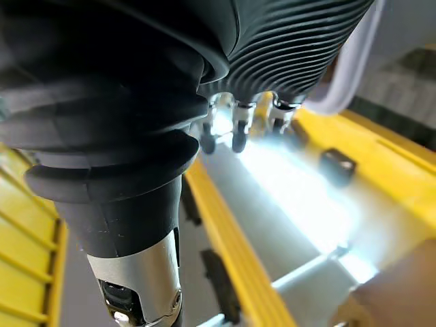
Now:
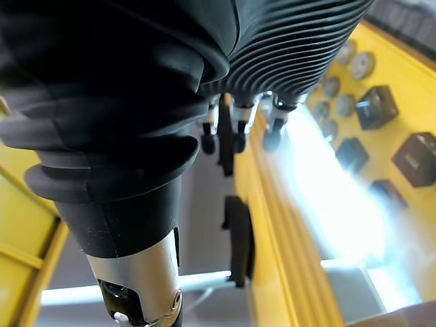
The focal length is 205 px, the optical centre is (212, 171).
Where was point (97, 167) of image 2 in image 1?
on the gripper
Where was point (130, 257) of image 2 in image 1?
on the gripper
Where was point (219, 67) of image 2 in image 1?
on the gripper
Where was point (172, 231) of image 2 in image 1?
on the gripper
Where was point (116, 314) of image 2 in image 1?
on the gripper
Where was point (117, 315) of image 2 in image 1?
on the gripper
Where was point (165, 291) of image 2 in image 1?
on the gripper
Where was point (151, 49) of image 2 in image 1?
on the gripper
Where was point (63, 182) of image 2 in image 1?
on the gripper
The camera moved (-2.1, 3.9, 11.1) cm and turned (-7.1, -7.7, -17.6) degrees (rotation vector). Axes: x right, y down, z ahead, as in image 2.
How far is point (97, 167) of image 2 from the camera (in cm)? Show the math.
Same point in image 1: it moves with the camera, so can't triangulate
Depth ≈ 6.2 cm
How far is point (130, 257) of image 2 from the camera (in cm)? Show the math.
Same point in image 1: it moves with the camera, so can't triangulate
Depth ≈ 8.2 cm
